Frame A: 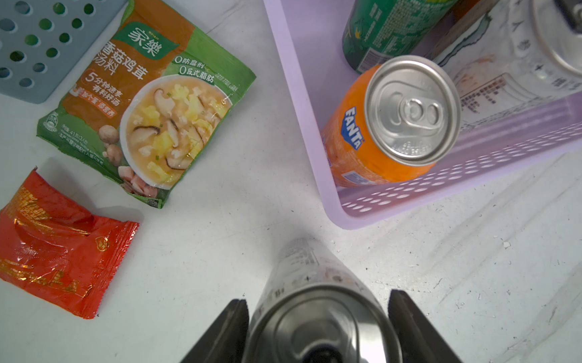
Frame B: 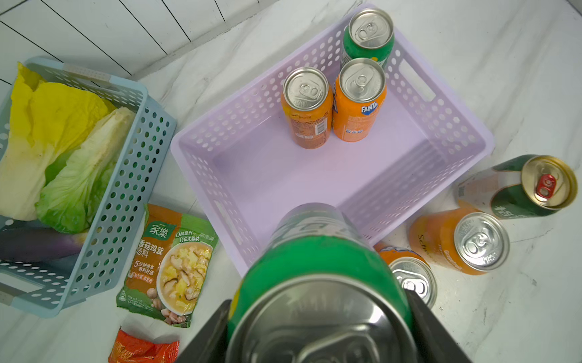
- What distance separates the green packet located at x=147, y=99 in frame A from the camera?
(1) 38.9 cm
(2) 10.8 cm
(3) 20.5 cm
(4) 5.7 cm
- (3)
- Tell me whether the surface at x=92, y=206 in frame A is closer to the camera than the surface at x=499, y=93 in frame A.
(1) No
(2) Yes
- (1)
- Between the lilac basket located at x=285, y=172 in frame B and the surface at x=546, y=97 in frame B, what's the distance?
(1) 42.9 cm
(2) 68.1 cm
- (1)
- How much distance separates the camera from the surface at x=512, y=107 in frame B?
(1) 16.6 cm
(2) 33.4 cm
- (2)
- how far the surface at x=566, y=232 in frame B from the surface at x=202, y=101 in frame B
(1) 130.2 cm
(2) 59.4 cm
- (2)
